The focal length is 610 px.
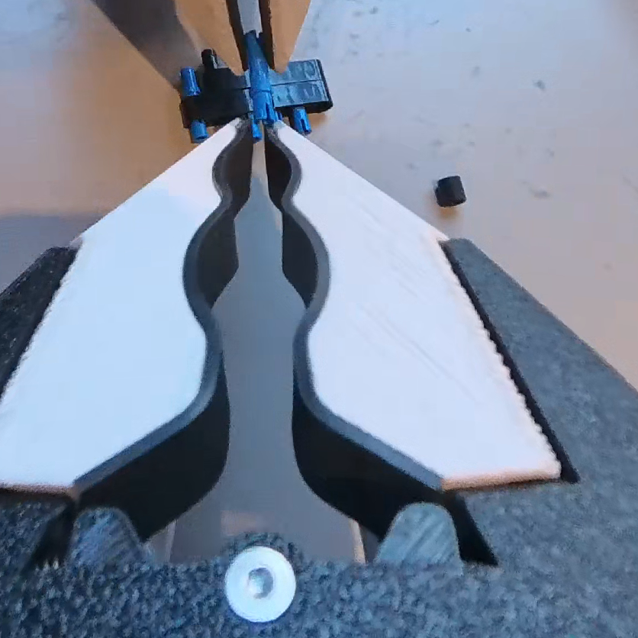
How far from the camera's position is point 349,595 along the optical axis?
0.057 metres

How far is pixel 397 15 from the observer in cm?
20.4

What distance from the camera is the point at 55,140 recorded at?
16.6 cm

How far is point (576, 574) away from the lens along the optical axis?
65 mm

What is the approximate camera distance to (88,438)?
0.230 ft

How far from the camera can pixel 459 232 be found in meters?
0.197

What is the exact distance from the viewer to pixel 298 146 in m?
0.119

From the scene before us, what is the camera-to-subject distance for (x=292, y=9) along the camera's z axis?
0.431ft
